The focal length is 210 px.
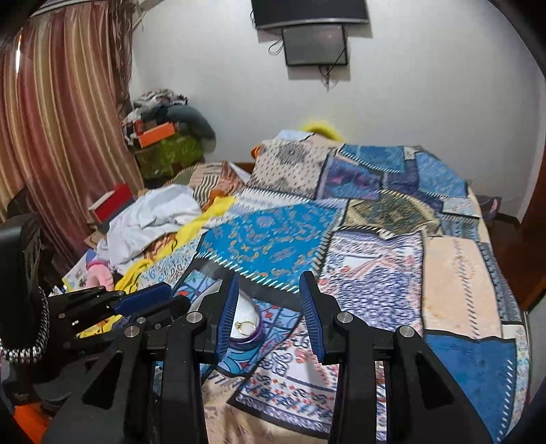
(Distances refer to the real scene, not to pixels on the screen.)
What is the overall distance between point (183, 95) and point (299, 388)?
6.561 ft

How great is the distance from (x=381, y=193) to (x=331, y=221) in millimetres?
169

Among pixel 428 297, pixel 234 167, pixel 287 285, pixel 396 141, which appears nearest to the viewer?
pixel 428 297

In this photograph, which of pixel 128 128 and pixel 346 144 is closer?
pixel 346 144

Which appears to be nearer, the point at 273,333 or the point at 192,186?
the point at 273,333

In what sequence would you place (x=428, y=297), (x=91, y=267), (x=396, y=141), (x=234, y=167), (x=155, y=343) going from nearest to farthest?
(x=155, y=343)
(x=428, y=297)
(x=91, y=267)
(x=234, y=167)
(x=396, y=141)

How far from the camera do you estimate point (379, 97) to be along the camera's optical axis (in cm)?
102.6

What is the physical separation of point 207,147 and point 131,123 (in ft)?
2.433

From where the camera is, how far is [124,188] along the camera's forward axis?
1013mm

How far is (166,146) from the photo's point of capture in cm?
134.3

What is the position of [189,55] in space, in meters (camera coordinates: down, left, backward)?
(-1.401, 0.632, -1.222)

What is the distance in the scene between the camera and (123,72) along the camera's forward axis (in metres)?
1.250

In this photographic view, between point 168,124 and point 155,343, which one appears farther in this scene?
point 168,124

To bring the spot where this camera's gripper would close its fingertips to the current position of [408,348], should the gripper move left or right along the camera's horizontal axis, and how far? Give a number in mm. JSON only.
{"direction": "right", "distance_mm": 52}

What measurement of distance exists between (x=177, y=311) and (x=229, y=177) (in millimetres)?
963

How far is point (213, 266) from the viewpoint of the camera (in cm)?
33.5

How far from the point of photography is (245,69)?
3.965 ft

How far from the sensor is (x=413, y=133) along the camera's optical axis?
41.95 inches

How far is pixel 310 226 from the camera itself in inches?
15.74

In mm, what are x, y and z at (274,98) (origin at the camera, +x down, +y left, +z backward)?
(-901, -57, -1302)

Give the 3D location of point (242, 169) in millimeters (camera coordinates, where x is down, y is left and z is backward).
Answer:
(-294, 121, -1063)

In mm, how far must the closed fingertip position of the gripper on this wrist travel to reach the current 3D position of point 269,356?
118

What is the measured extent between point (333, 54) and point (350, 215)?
1123mm

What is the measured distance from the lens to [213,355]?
0.213 ft

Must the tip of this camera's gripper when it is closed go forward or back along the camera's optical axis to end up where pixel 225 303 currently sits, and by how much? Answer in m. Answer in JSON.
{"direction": "back", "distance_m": 0.037}

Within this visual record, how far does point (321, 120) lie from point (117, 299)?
1.486m

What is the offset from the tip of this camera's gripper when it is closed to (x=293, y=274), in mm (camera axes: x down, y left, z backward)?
(37, -41, -187)
